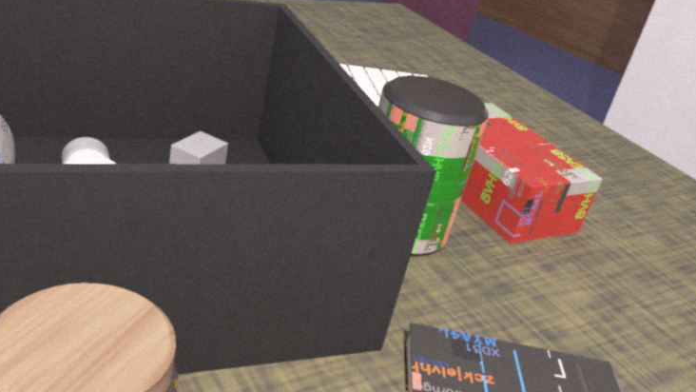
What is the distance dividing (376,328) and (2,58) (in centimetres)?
32.2

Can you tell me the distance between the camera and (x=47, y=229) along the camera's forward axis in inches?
11.44

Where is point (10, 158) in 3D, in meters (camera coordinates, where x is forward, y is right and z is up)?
(0.408, -0.195, 0.022)

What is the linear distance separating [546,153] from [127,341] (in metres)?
0.434

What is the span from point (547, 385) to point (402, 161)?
14.9cm

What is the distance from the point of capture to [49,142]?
526 mm

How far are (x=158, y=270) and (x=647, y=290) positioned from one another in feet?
1.232

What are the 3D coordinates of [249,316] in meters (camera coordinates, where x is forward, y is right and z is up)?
(0.358, -0.050, -0.061)

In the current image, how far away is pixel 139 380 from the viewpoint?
20.9 cm

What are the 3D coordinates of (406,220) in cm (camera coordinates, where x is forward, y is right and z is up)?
(36.1, 3.0, -1.2)

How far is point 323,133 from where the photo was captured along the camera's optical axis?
466mm

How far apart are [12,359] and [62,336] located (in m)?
0.016

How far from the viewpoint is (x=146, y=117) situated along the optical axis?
0.552 m

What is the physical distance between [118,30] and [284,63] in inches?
4.81

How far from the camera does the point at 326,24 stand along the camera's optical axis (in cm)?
94.5

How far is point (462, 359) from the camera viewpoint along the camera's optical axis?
15.55 inches

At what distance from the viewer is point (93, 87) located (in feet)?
1.719

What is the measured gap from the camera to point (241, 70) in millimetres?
560
